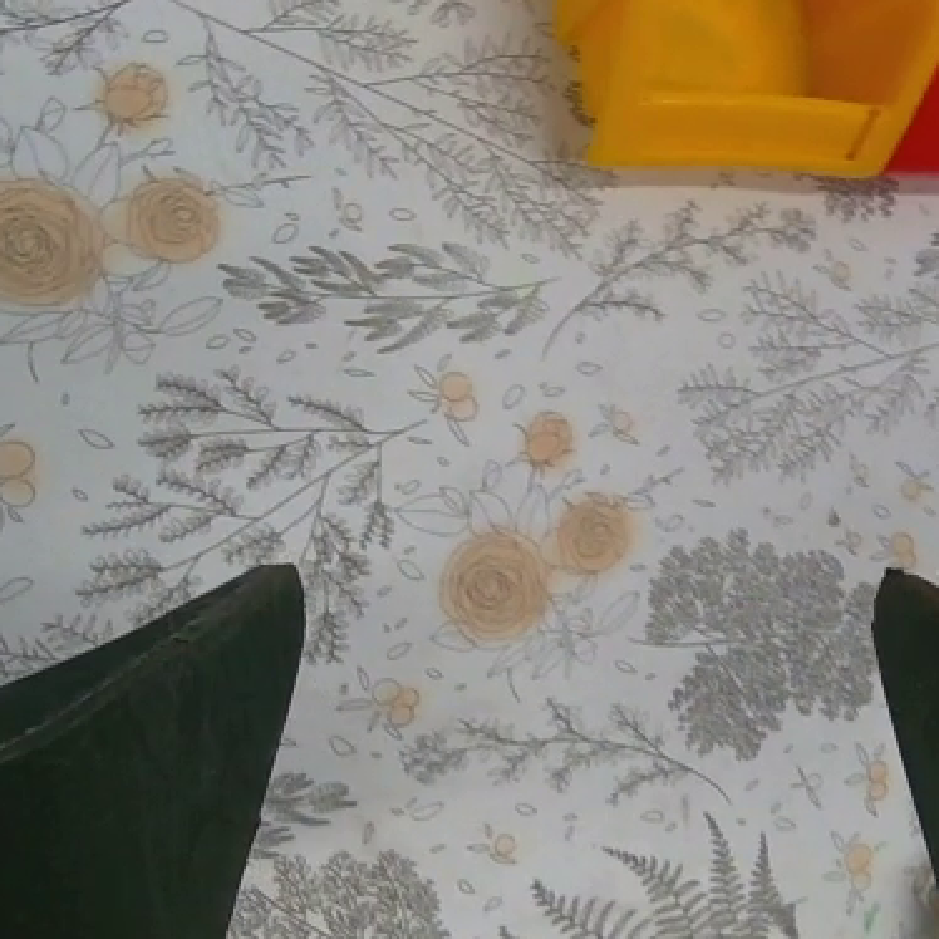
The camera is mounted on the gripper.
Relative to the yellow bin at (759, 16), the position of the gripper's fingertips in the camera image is lower.
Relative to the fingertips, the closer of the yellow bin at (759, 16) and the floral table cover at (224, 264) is the floral table cover.
